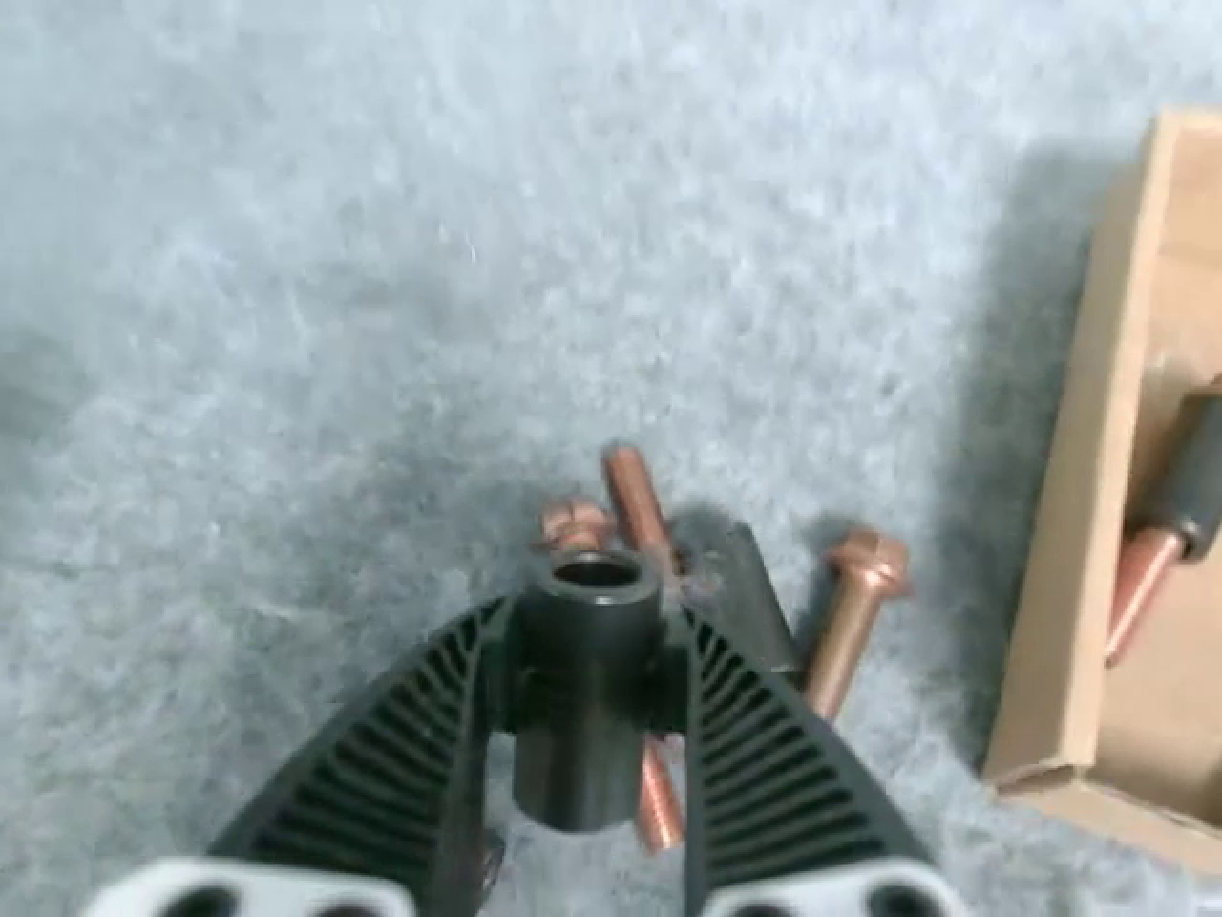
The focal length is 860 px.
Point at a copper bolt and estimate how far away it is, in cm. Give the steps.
Position in the image: (871, 562)
Opposite edges: (847, 691), (875, 532)
Size in pixels = sqrt((875 - 847)^2 + (691 - 532)^2) = 161 px
True size: about 3.3 cm
Distance from the camera = focal length * true size / size in pixels = 860 * 3.3 / 161 = 17.6 cm
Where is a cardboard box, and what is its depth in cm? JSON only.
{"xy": [1114, 749], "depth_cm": 17.2}
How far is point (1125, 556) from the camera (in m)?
0.18
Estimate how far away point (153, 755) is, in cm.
18.4
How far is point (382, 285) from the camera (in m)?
0.23
